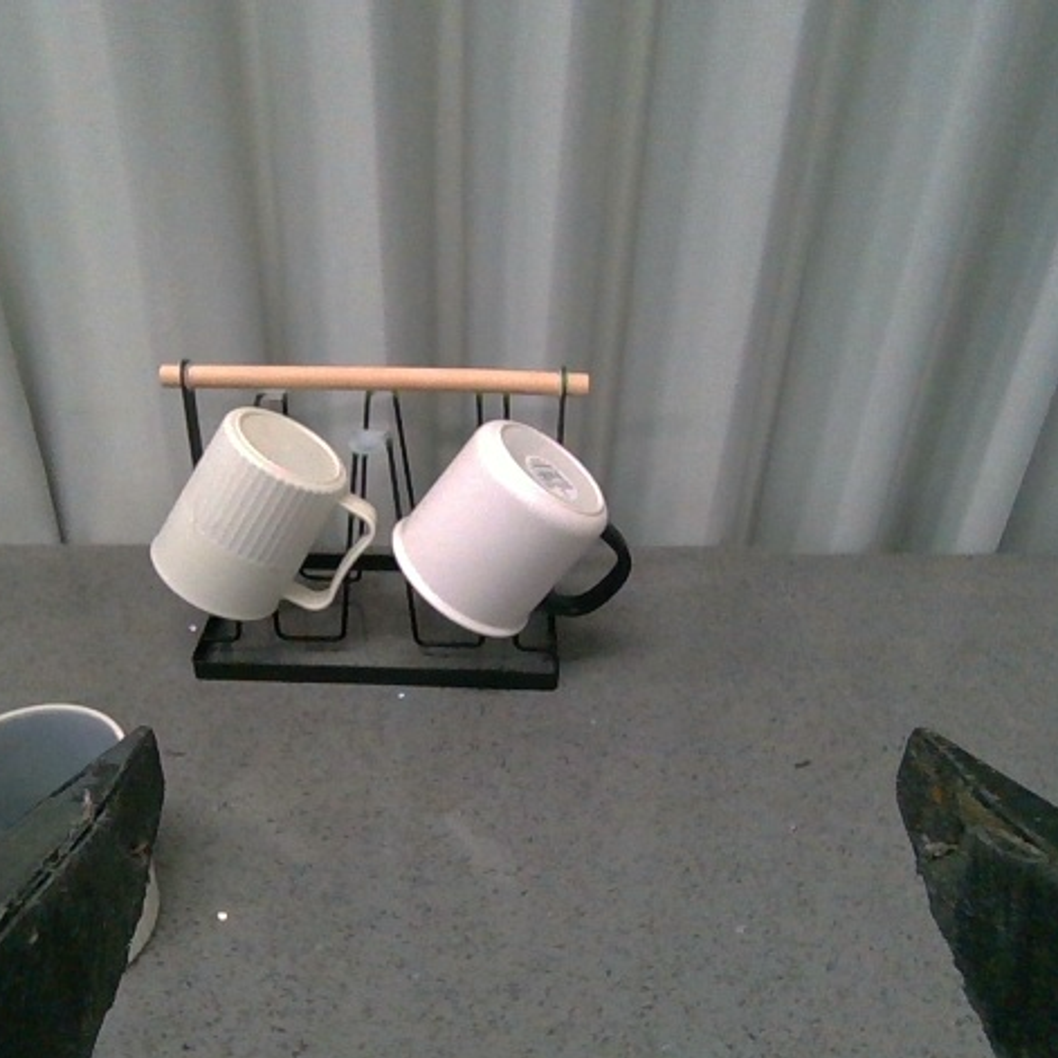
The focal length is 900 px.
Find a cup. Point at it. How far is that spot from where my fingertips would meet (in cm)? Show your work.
Where the fingertips would meet: at (510, 750), depth: about 10.0 cm
Cup: at (261, 495), depth: about 46.8 cm
Forward = object depth - fingertip depth = 46.8 - 10.0 = 36.8 cm
Right of the fingertips: about -10.1 cm
Down from the fingertips: about -5.1 cm
Total distance = sqrt(forward^2 + right^2 + down^2) = sqrt(36.8^2 + (-10.1)^2 + (-5.1)^2) = 38.5 cm
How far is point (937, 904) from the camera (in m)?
0.09
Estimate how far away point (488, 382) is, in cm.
52.0
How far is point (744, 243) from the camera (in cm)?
58.8
